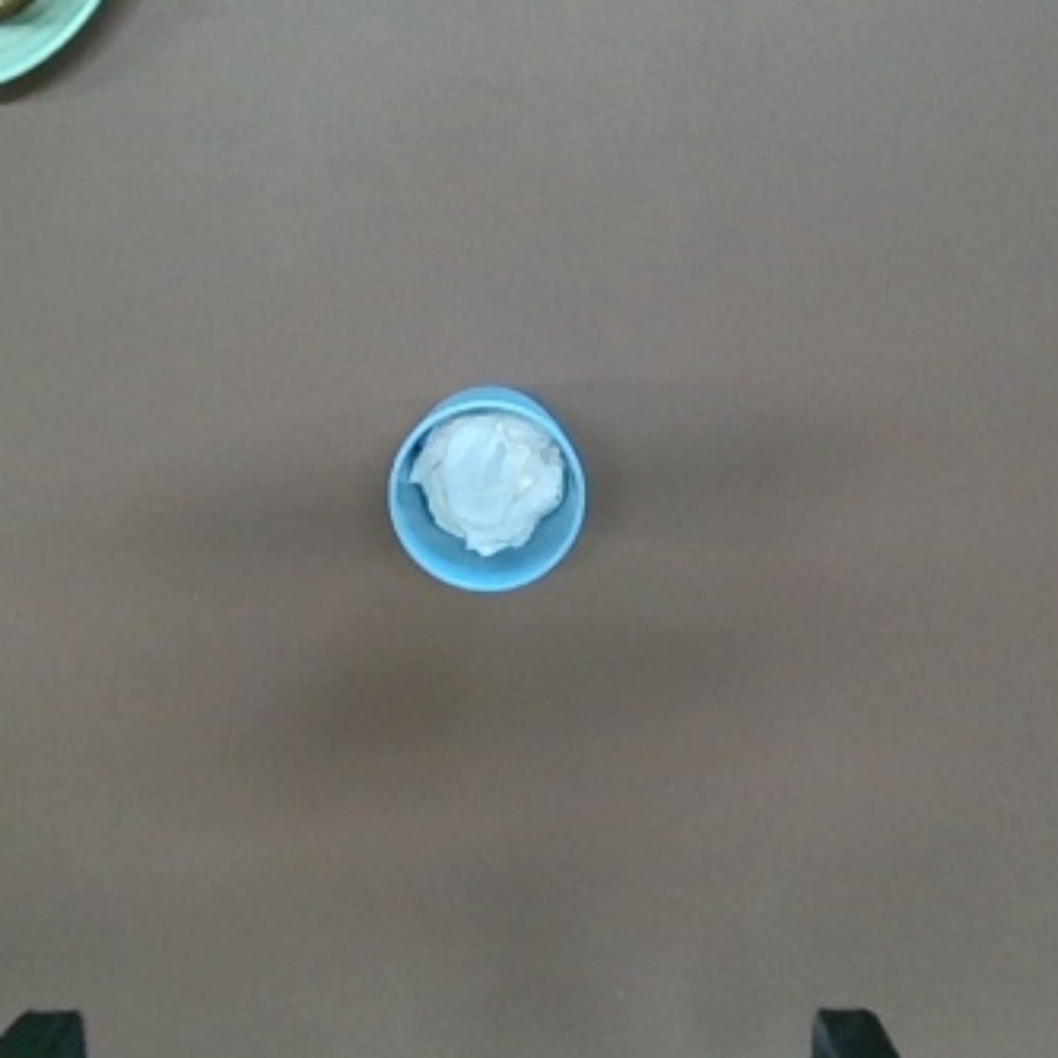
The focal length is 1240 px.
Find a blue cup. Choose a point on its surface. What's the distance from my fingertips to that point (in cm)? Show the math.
Where the fingertips would meet: at (453, 1038), depth ≈ 16.4 cm
Blue cup: at (516, 567), depth ≈ 52.6 cm
Forward = object depth − fingertip depth = 52.6 − 16.4 = 36.2 cm
Right of the fingertips ≈ 0.4 cm
Down from the fingertips ≈ -6.5 cm
Straight-line distance = √(forward² + right² + down²) = √(36.2² + 0.4² + (-6.5)²) = 36.8 cm
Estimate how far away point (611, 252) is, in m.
0.568
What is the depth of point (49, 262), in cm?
56.1
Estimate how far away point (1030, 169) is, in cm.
56.2
